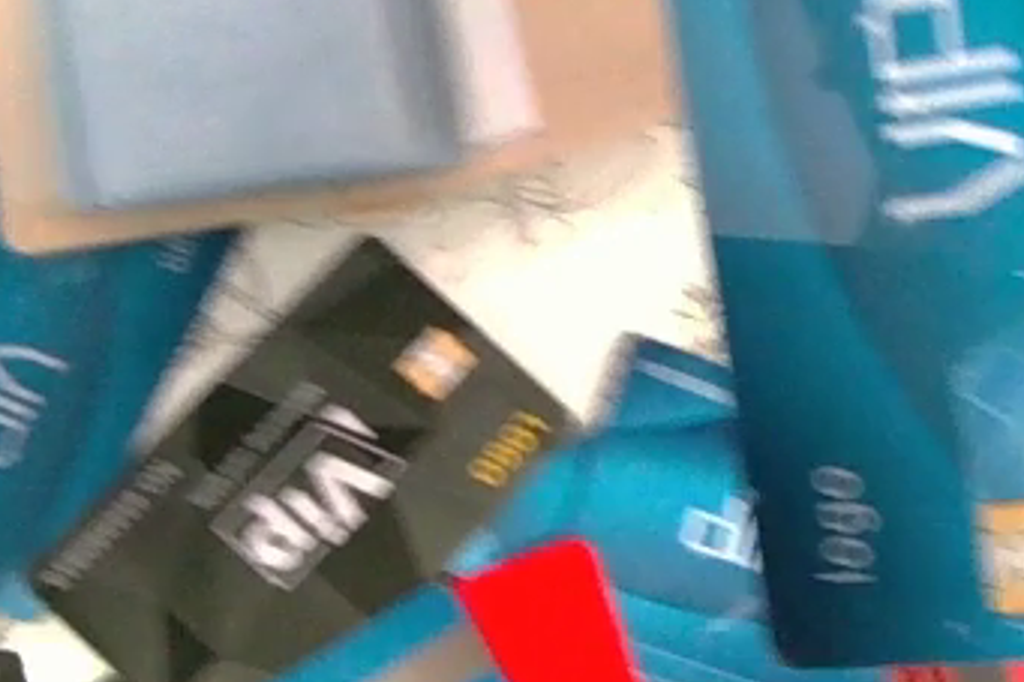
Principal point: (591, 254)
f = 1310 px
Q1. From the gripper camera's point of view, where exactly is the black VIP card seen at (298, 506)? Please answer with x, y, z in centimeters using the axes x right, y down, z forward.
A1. -5.2, 4.4, 22.9

